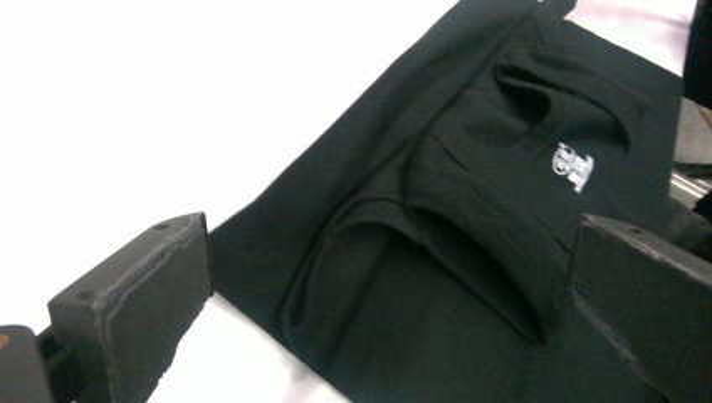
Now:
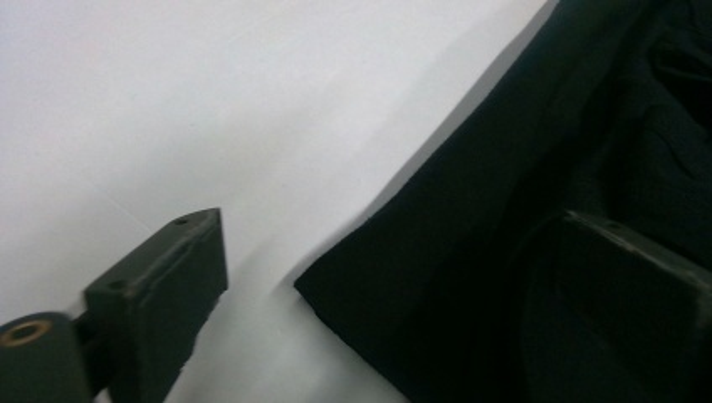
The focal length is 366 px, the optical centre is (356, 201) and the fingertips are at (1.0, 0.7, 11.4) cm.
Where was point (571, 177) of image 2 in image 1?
[382, 172]
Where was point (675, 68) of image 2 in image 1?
[510, 78]
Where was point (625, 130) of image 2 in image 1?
[420, 135]
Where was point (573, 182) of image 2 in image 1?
[381, 175]
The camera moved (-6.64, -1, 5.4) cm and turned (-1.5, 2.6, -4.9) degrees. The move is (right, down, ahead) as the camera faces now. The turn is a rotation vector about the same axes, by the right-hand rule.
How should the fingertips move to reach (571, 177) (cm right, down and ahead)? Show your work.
Match in image 1: (382, 172)
Lens distortion: small
With the camera's turn undone = (382, 172) rotated by (1.5, -2.6, 4.9) degrees = (368, 164)
Disparity in x = 368 - 571 = -203 px
Pixels from centre = 368 - 356 = 12 px
Depth = (focal length * move right - pixels from centre * move ahead) / disparity = (366 * (-6.64) - 12 * 5.4) / (-203) = (-2430.24 - 64.8) / (-203) = -2495.04 / (-203) = 12.3 cm
Right of the camera = (x - centre x) * depth / focal length = (571 - 356) * 12.3 / 366 = 7.2 cm
Down from the camera = (y - centre y) * depth / focal length = (177 - 201) * 12.3 / 366 = -0.8 cm
Offset = (right, down, depth) - fingertips = (7.2, -0.8, 12.3) - (1.0, 0.7, 11.4) = (6.2, -1.5, 0.9) cm
Would the fingertips close on that exact spot? no
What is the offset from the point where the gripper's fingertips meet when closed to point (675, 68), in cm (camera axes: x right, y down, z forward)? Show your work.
Match in image 1: (510, 78)
Lens distortion: small
With the camera's turn undone = (510, 78) rotated by (1.5, -2.6, 4.9) degrees = (502, 82)
Disparity in x = 502 - 675 = -173 px
Pixels from centre = 502 - 356 = 146 px
Depth = (focal length * move right - pixels from centre * move ahead) / disparity = (366 * (-6.64) - 146 * 5.4) / (-173) = (-2430.24 - 788.4) / (-173) = -3218.64 / (-173) = 18.6 cm
Right of the camera ~ 16.4 cm
Down from the camera ~ -6.9 cm
Offset = (right, down, depth) - fingertips = (16.4, -6.9, 18.6) - (1.0, 0.7, 11.4) = (15.4, -7.6, 7.2) cm
Would the fingertips close on that exact spot? no
